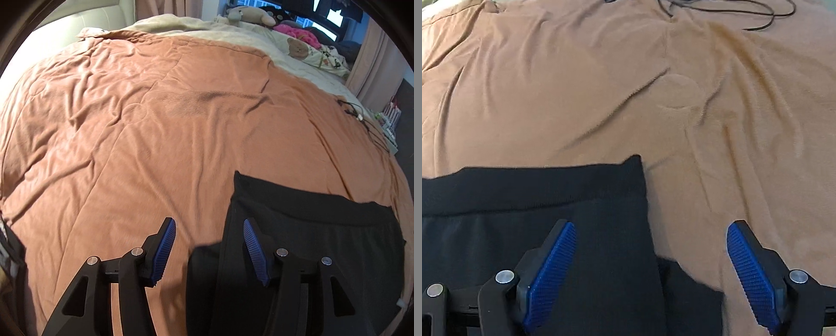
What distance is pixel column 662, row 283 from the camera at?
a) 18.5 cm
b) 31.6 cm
a)
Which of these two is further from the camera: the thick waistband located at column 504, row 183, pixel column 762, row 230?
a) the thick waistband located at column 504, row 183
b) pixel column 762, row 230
a)
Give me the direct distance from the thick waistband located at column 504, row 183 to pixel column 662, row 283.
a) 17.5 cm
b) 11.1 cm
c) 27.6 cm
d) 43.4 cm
a)
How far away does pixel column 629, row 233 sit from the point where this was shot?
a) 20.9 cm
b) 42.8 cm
a)
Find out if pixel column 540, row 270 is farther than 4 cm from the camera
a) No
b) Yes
b)
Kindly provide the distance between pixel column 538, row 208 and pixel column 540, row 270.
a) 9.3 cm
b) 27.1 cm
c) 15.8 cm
c)
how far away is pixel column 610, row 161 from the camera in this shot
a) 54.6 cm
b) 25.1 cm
b)
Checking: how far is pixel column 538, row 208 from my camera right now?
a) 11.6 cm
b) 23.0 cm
b)
